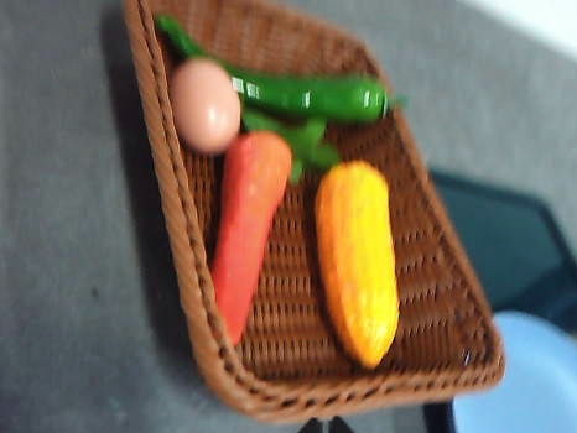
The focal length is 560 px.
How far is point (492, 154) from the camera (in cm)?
60.6
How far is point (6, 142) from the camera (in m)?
0.302
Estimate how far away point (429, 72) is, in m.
0.618
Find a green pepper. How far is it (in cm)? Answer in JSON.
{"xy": [306, 94], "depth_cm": 39.3}
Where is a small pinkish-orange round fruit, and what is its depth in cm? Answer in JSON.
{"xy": [207, 104], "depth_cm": 32.9}
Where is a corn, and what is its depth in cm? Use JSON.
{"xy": [357, 260], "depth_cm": 32.6}
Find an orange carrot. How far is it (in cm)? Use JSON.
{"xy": [245, 228], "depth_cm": 30.7}
